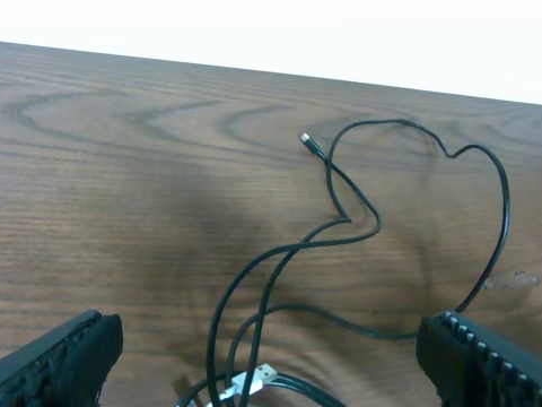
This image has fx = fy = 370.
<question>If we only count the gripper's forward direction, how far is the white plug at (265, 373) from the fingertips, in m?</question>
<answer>0.124 meters</answer>
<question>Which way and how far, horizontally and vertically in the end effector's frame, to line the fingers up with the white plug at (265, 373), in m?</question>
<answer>left by 0.005 meters, down by 0.168 meters</answer>
